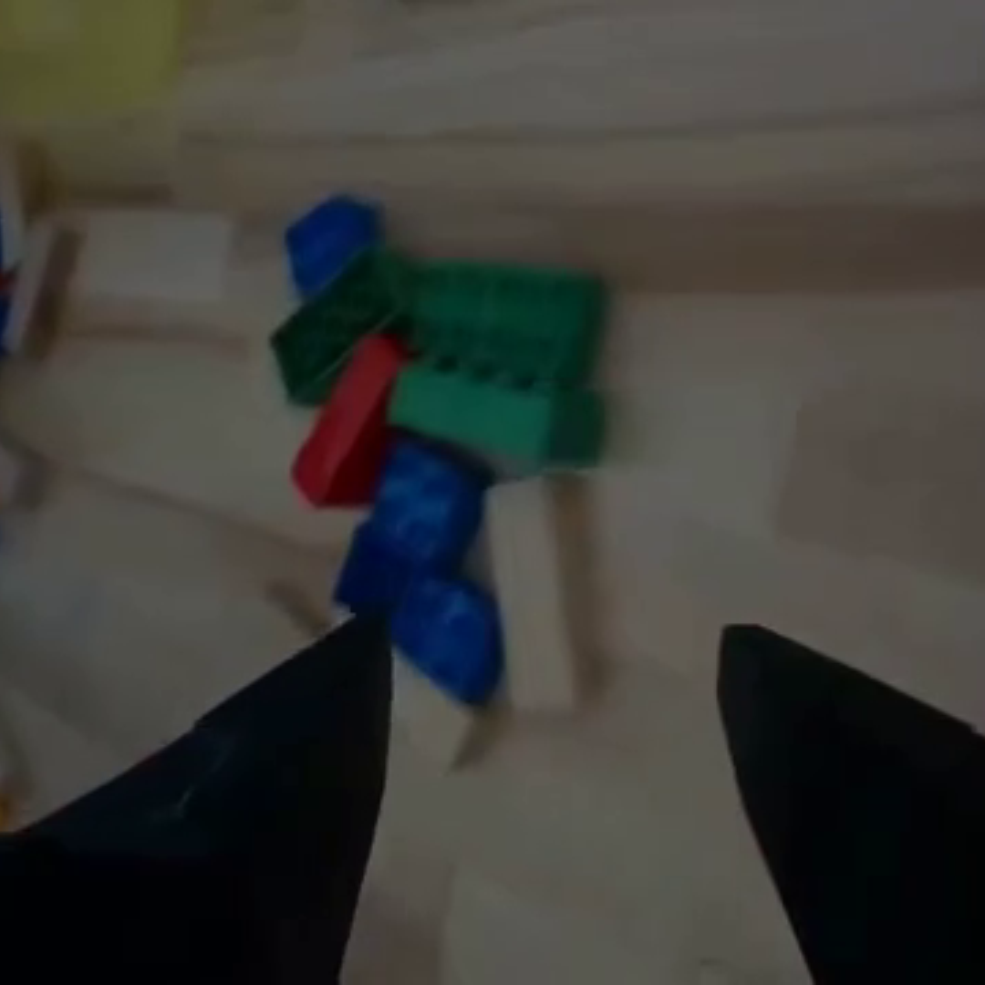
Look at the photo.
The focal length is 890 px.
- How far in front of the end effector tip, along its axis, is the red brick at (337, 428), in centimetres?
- Around 21 centimetres forward.
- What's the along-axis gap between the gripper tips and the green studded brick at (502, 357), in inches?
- Approximately 7 inches.
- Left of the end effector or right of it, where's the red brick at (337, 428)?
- For the red brick at (337, 428), it's left.
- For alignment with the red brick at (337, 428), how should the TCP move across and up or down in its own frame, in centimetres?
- It's 6 centimetres left and 3 centimetres down.
